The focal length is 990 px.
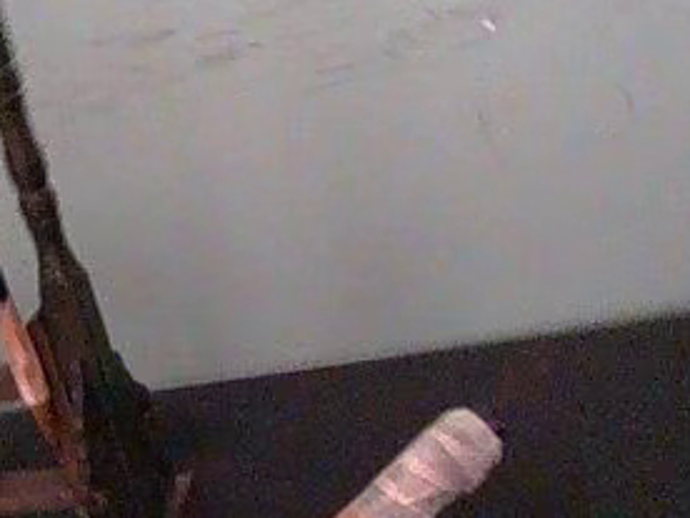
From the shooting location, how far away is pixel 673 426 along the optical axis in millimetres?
405

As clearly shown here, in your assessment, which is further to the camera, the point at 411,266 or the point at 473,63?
the point at 411,266

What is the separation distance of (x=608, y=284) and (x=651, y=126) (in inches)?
3.11

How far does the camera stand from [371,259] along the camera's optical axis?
0.486 meters

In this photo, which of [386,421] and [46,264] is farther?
[386,421]

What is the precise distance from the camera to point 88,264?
497mm

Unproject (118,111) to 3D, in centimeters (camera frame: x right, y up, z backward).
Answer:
(-10.8, 7.0, -46.2)

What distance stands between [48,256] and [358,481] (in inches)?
6.78

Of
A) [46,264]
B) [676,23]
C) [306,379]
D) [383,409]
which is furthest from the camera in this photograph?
[306,379]

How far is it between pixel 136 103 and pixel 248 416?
16.0cm

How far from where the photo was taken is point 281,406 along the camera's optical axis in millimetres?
479

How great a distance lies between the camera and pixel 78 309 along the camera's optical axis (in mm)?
315

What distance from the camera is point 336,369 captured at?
1.636 feet

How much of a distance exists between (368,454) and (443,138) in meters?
0.147

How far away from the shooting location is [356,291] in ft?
1.620

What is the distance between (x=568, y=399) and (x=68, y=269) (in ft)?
0.757

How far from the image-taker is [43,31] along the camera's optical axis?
0.447 m

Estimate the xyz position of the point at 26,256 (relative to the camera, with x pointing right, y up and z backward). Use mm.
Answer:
(-165, 1, -498)

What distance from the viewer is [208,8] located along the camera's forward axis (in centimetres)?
43.9

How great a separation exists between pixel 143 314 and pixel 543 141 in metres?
0.217

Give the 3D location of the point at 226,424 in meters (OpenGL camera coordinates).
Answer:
(-0.058, -0.080, -0.476)

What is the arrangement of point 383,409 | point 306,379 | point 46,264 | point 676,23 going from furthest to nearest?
point 306,379 > point 383,409 > point 676,23 > point 46,264
